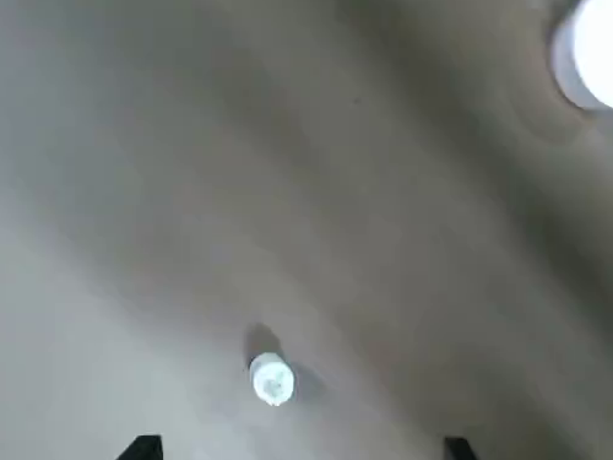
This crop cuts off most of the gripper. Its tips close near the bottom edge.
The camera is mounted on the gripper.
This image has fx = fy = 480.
how far sideways is the vitamin box at [270, 382] from the tool tip
=> Left 47 millimetres
How far must the jaws travel forward to reach the level of the vitamin box at [270, 382]?
=> About 232 millimetres
